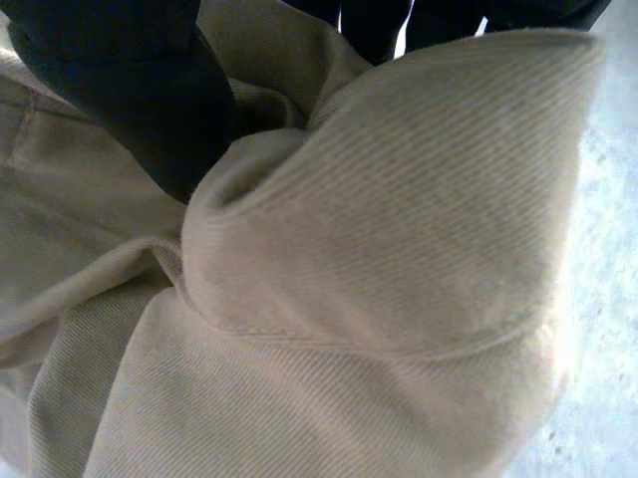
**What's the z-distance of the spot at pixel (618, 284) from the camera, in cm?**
66.2 centimeters

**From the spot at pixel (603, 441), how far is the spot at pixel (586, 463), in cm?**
4.6 centimeters

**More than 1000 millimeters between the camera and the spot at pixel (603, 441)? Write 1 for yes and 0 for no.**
0

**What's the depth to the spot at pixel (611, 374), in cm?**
60.4 centimeters

